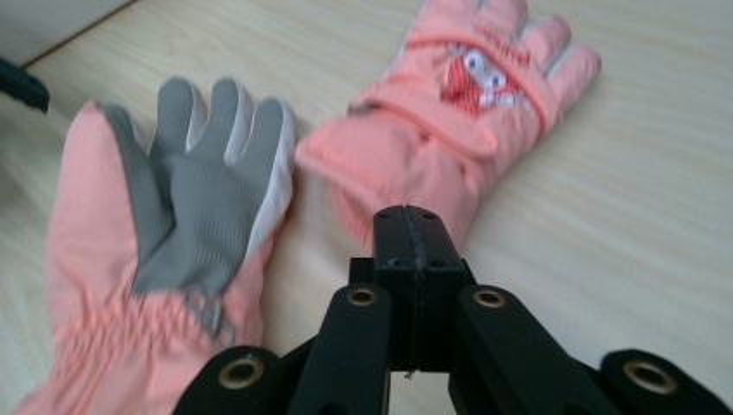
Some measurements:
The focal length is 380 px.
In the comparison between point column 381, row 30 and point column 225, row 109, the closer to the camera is point column 225, row 109.
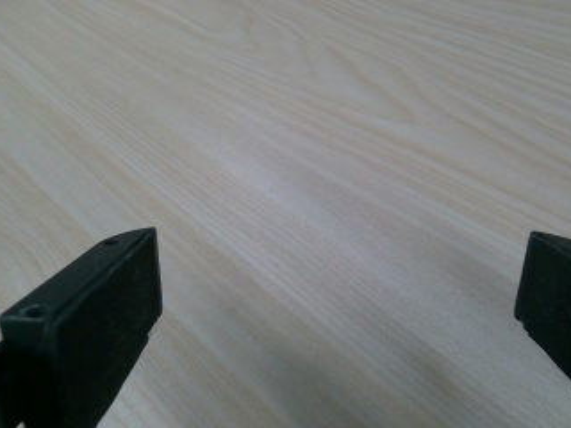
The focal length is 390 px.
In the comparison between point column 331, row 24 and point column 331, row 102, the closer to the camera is point column 331, row 102.
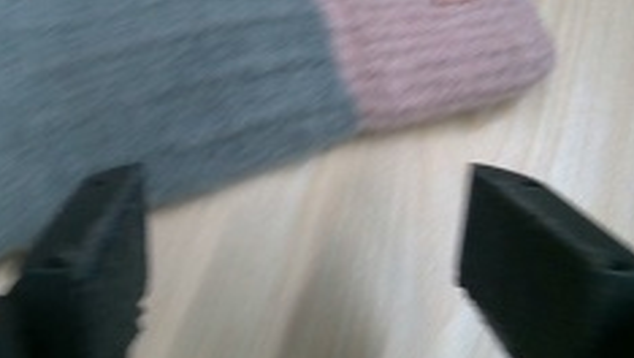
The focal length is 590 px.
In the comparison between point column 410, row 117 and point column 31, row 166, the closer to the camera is point column 31, row 166.
